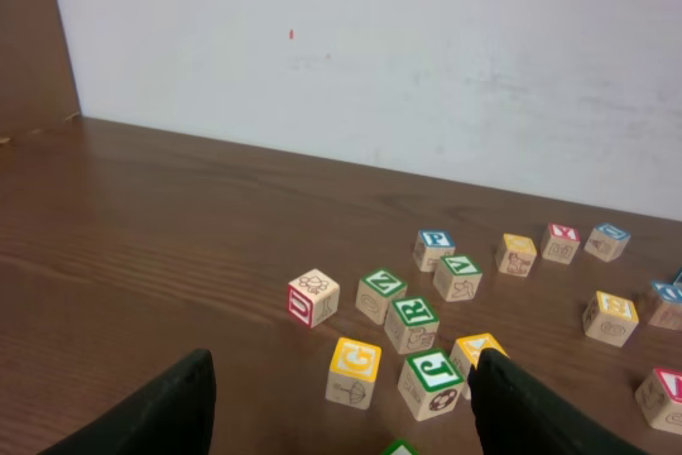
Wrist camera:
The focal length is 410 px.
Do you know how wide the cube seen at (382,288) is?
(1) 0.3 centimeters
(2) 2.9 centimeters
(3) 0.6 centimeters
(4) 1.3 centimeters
2
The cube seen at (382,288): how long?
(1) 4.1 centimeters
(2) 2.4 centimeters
1
